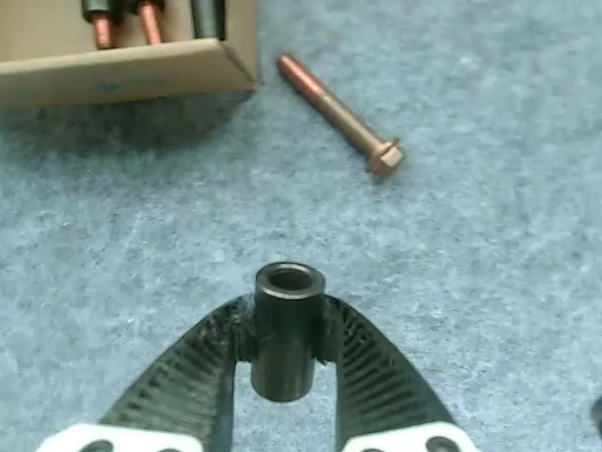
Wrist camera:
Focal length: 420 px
Between the copper bolt at (339, 113) and the black sleeve at (284, 363), the object deeper in the scene is the copper bolt.
Straight-line distance, the box wall at (122, 81) to the copper bolt at (339, 113): 95 millimetres.
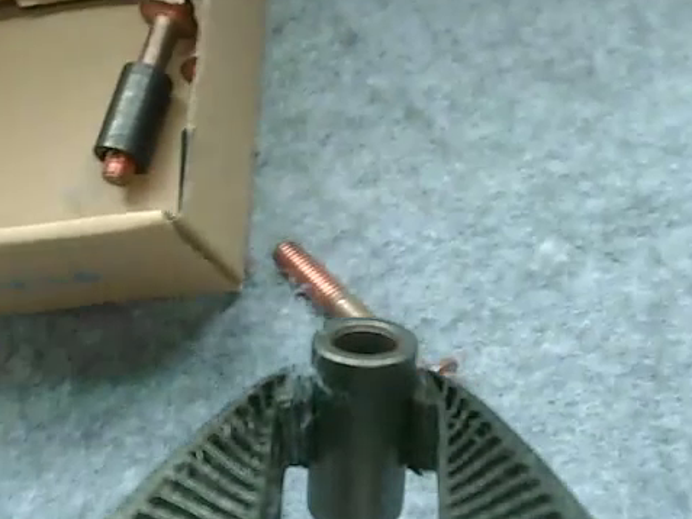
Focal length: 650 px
Between the dark sleeve at (359, 463) and the copper bolt at (324, 280), the object deeper in the scene is the copper bolt.
Straight-line distance, the copper bolt at (324, 280) to the dark sleeve at (359, 463): 88 millimetres.
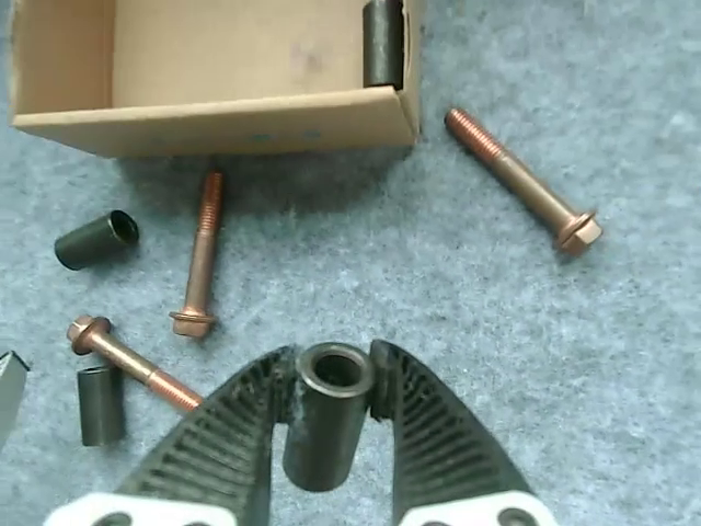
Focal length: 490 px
Between the dark sleeve at (325, 431) and the cardboard box at (220, 122), the object deeper in the scene is the cardboard box.
Straight-line distance, the surface at (485, 106) to the surface at (195, 437): 165 millimetres.
